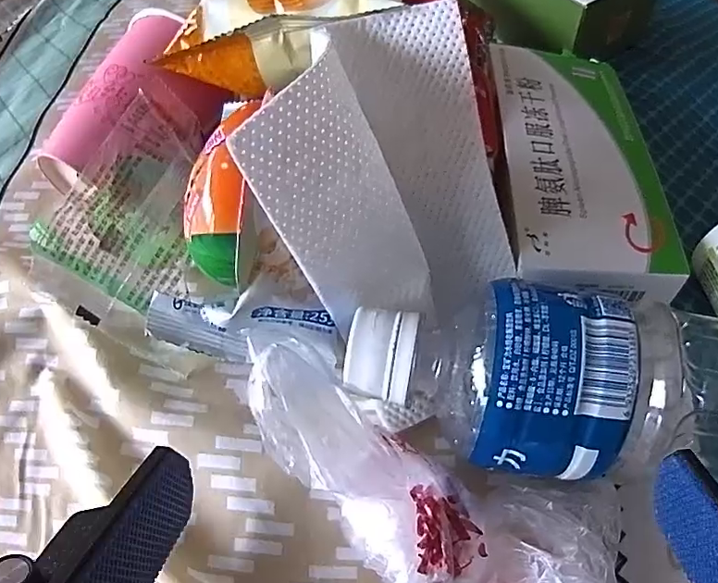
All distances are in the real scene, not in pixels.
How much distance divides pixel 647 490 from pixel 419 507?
3.73 inches

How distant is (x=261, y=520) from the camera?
17.5 centimetres

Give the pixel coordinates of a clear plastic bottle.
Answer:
(575, 383)

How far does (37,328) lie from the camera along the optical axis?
0.699ft

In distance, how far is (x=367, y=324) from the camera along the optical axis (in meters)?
0.17

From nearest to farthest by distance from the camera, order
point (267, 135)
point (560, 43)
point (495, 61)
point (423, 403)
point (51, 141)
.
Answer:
point (267, 135), point (423, 403), point (51, 141), point (495, 61), point (560, 43)

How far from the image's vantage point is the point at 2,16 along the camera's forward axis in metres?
0.36

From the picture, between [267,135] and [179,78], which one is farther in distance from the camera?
[179,78]

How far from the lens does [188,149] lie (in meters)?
0.21

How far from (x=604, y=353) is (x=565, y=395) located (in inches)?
0.67

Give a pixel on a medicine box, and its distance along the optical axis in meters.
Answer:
[585,170], 0.212 meters

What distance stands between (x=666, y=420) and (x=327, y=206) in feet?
0.38

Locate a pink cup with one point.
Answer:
(122, 100)

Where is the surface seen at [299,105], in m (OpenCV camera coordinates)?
(-0.015, -0.046, 0.136)

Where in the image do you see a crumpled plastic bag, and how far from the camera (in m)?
(437,513), 0.146 m

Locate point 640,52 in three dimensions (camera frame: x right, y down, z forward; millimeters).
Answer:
(185, -163, 324)

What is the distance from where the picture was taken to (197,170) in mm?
175

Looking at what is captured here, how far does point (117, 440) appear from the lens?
0.627 feet

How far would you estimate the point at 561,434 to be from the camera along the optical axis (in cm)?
14.8

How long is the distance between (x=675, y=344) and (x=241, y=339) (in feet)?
0.45

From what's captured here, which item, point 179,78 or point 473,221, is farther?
point 179,78
